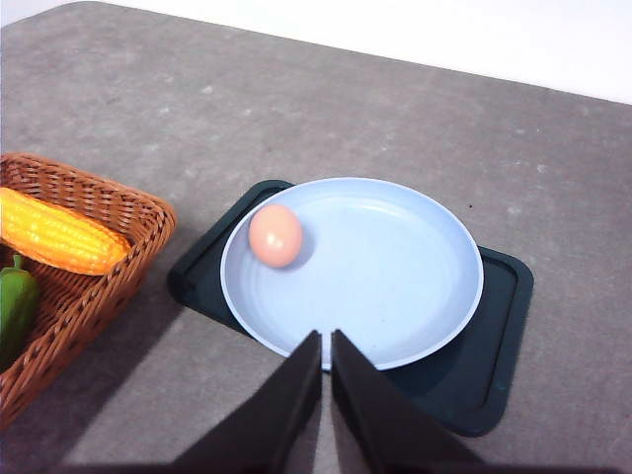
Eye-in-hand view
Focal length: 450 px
> Suppose the pinkish-tan egg at (276, 234) leans over sideways onto the yellow corn cob. Which side of the pinkish-tan egg at (276, 234) should be propped, left or right, camera's view?
left
> Suppose an object were set at the exact midpoint of the yellow corn cob and the pinkish-tan egg at (276, 234). Would it show up left of the yellow corn cob in the image?
no
